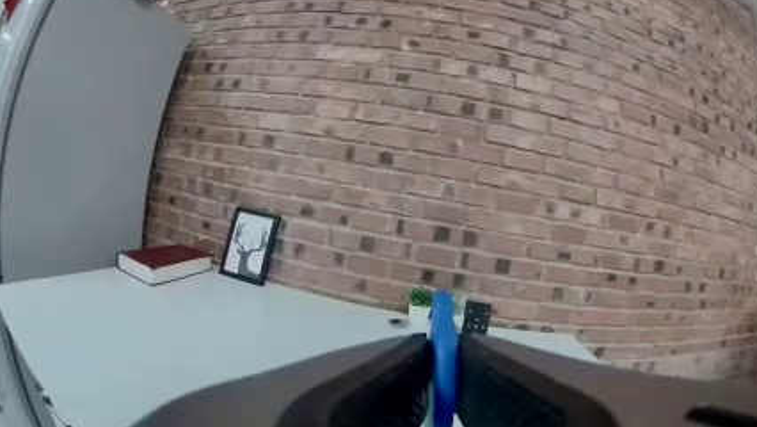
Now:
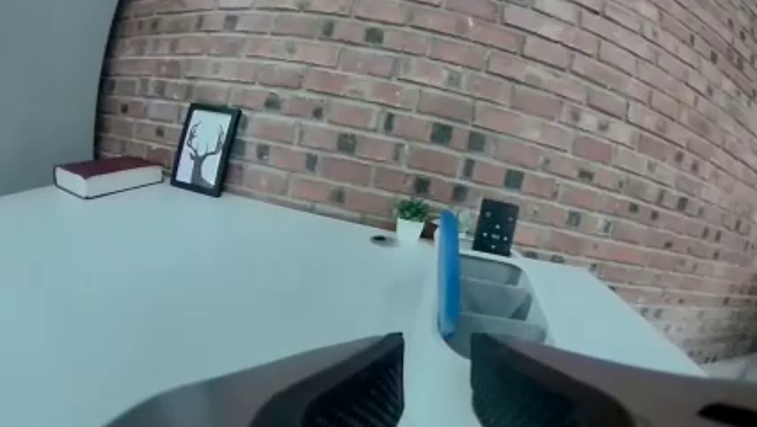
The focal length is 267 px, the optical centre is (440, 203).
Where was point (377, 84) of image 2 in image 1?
[390, 197]
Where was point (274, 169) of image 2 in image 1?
[308, 264]
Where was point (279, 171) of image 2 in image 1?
[313, 265]
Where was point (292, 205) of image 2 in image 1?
[323, 293]
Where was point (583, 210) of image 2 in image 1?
[565, 285]
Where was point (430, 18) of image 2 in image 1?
[428, 142]
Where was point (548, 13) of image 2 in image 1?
[521, 127]
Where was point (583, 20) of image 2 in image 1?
[552, 127]
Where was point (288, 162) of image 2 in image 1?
[320, 258]
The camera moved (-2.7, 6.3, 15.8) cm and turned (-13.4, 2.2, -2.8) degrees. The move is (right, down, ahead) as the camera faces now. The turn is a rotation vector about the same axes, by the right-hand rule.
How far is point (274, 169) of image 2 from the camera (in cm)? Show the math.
Match in image 1: (308, 264)
Lens distortion: too large to triangulate
Depth by eye ≈ 55.2 cm
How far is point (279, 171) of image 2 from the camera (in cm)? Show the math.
Match in image 1: (313, 265)
Lens distortion: too large to triangulate
Depth by eye ≈ 55.3 cm
